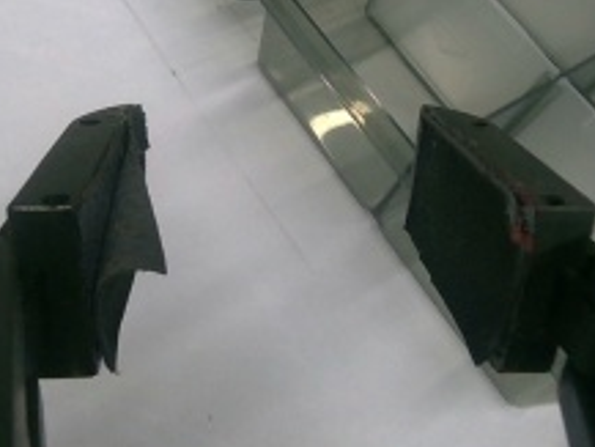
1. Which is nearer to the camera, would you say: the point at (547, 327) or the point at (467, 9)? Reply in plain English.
Of the point at (547, 327) and the point at (467, 9), the one in front from the camera's view is the point at (547, 327).
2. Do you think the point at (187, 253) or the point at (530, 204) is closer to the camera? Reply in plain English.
In the depth comparison of the point at (187, 253) and the point at (530, 204), the closer one is the point at (530, 204).
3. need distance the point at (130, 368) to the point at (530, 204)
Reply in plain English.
The vector from the point at (130, 368) to the point at (530, 204) has a length of 4.2 inches.
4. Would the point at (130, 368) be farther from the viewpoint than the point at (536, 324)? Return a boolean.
true
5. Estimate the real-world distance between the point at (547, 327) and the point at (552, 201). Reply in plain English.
A straight line from the point at (547, 327) to the point at (552, 201) would be 0.7 inches long.
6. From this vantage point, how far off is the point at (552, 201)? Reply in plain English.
Along the camera's viewing axis, the point at (552, 201) is 3.3 inches out.
